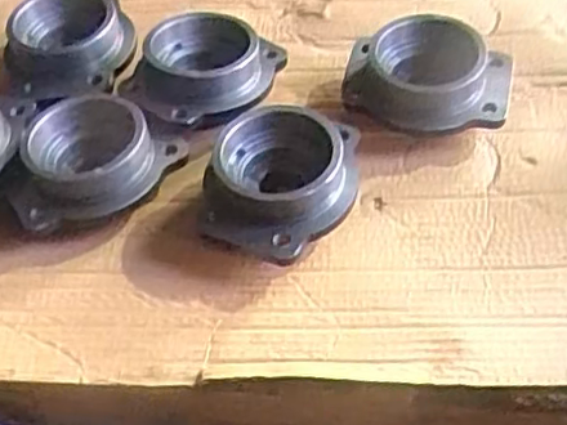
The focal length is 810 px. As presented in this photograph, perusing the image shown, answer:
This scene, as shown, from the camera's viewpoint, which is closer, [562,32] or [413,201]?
[413,201]

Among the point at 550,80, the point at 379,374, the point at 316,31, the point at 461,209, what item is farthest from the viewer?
the point at 316,31

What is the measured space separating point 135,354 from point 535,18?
0.434m

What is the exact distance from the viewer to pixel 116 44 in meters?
0.657

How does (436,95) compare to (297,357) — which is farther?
(436,95)

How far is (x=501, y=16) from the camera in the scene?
27.29 inches

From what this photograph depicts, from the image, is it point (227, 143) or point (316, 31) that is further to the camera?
point (316, 31)

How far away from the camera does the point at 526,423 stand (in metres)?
0.498

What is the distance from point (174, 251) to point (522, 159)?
257 mm

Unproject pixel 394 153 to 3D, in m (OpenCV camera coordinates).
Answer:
(0.081, -0.043, 0.586)

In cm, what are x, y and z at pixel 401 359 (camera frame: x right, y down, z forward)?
(7.1, 8.8, 48.0)

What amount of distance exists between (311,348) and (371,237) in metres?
0.095

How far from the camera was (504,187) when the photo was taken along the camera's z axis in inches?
22.16

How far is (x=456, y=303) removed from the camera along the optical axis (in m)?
0.505

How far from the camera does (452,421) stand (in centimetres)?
50.7

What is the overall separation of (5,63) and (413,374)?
414 mm

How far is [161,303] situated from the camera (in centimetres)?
53.0

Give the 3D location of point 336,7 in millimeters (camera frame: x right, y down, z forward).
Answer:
(47, -182, 713)

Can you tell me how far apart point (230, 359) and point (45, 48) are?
0.326 metres

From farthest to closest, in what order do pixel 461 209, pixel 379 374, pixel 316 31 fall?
pixel 316 31 → pixel 461 209 → pixel 379 374

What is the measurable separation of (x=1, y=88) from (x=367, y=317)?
0.347 metres

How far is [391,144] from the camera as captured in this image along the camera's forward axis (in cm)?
58.8

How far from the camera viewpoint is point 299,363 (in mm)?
485
